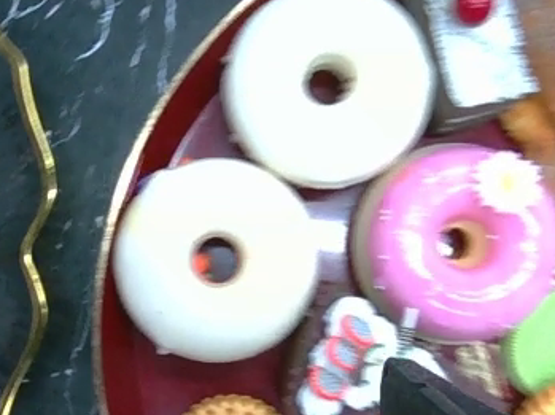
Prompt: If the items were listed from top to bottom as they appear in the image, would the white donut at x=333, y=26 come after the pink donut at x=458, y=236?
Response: No.

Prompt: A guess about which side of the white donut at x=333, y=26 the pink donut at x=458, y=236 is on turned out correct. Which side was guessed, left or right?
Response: Right.

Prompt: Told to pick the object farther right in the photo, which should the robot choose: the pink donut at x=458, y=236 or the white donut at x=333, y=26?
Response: The pink donut.

